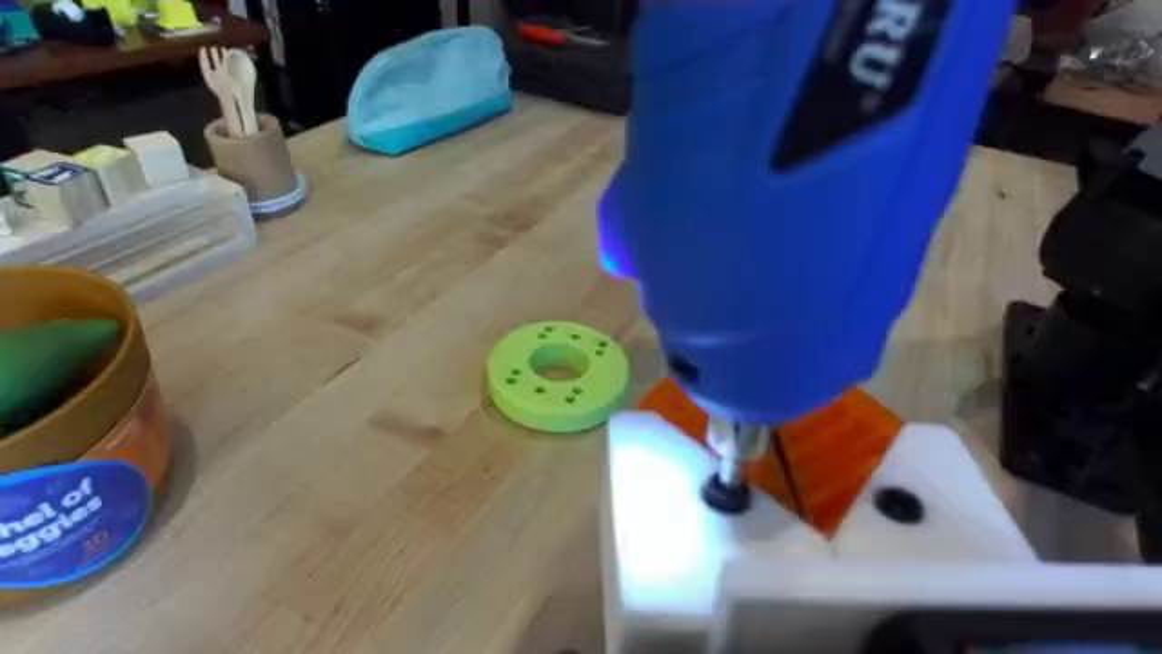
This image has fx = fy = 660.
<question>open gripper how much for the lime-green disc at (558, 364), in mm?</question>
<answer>87</answer>
